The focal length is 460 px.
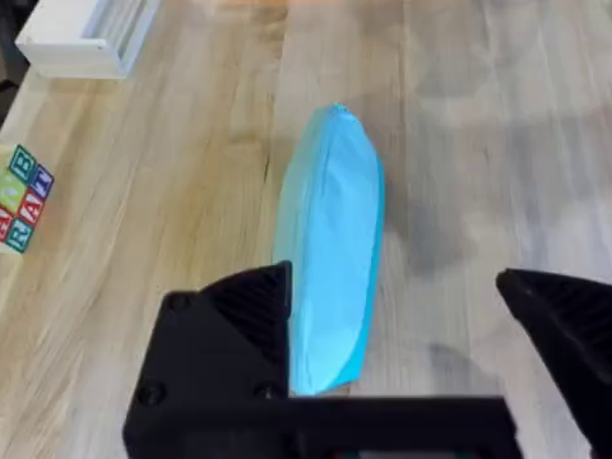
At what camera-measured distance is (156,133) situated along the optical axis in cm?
49.9

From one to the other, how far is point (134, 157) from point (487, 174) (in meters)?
0.35

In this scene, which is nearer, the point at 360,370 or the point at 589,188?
the point at 360,370

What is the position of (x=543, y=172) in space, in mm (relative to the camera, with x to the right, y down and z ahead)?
(217, -52, 429)

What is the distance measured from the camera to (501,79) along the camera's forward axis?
1.583ft

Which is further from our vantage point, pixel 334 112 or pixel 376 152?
pixel 376 152

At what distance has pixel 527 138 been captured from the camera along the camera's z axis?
1.469 ft

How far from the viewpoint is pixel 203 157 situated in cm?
47.8

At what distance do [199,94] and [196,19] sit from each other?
4.91 inches

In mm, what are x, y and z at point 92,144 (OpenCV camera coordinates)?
(-232, -92, 501)

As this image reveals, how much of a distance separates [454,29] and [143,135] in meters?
0.36

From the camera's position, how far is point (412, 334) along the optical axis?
37.5 centimetres

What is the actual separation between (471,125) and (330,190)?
0.644ft

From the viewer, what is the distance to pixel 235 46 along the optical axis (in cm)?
54.6

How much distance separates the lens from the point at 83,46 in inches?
19.80

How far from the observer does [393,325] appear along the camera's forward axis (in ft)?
1.25

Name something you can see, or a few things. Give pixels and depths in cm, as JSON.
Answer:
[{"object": "soft light blue fabric pouch", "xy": [335, 242], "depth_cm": 33.4}]

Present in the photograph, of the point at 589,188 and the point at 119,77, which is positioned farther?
the point at 119,77
